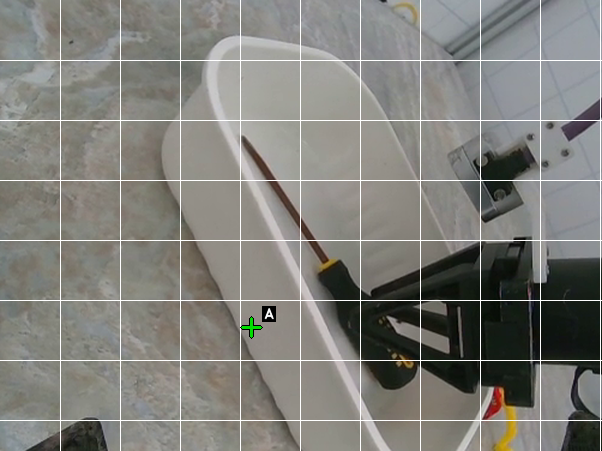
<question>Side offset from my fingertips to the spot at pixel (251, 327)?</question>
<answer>Probably 1.6 in left.</answer>
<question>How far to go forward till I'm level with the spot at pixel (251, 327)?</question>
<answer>5.1 in in the pointing direction.</answer>
